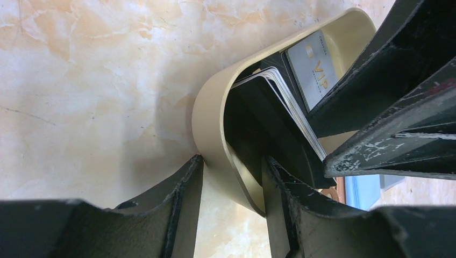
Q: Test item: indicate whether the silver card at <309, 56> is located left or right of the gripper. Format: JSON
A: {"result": "right"}
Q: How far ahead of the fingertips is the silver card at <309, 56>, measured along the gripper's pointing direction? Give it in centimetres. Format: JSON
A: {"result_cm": 9.9}
